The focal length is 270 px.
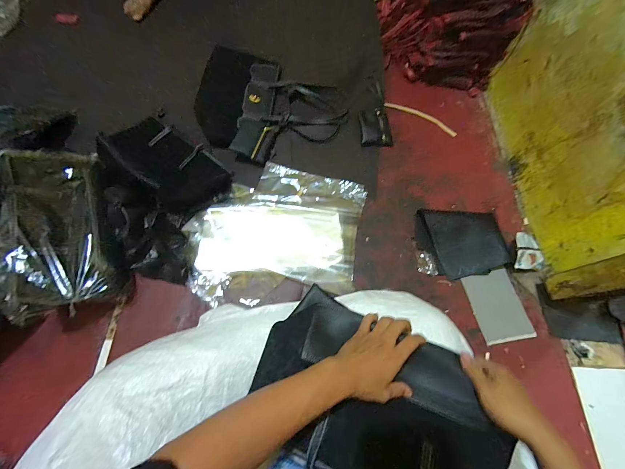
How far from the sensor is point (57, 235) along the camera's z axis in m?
0.564

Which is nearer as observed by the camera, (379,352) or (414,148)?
(379,352)

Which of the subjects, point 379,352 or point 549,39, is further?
point 549,39

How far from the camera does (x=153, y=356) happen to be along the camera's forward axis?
424 mm

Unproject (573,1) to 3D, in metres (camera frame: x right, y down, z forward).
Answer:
(0.675, -0.601, 0.692)

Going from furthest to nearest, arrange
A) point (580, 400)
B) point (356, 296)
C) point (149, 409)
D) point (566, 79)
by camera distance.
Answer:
point (566, 79) > point (580, 400) > point (356, 296) > point (149, 409)

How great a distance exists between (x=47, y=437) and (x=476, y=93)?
4.609ft

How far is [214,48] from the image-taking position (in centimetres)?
81.6

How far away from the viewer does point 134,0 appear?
668 mm

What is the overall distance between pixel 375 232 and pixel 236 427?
21.77 inches

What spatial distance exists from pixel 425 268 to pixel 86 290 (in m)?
0.788

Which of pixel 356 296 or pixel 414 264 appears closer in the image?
pixel 356 296

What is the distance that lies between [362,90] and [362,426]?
0.914m

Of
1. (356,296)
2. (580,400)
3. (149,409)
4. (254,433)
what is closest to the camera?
(254,433)

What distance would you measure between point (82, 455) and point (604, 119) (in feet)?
3.662

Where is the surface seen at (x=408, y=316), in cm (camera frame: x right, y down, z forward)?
(16.4, 14.1, 45.9)

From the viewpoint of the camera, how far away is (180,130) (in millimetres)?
763

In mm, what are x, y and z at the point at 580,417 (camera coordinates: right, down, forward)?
(612, 418, 612)

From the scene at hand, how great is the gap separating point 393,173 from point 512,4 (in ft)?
2.077

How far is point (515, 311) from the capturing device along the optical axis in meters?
0.684

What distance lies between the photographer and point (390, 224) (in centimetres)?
74.8

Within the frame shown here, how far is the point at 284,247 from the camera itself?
0.691 meters

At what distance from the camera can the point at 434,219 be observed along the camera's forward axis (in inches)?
30.04
